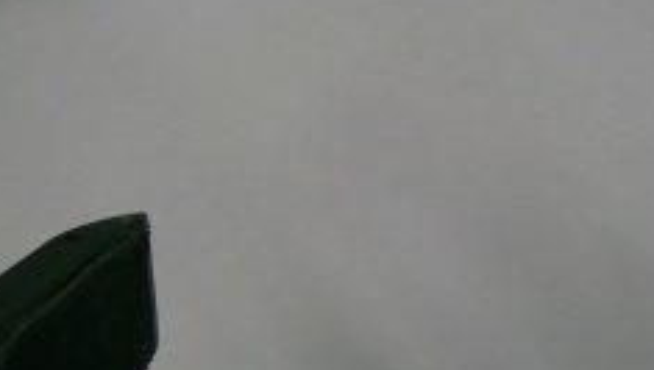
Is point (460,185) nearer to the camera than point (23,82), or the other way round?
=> point (460,185)
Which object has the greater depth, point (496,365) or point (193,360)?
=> point (193,360)
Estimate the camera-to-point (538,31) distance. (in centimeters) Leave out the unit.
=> 24.1
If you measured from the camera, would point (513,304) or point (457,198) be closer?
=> point (513,304)
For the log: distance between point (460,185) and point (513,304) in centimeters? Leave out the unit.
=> 4.8
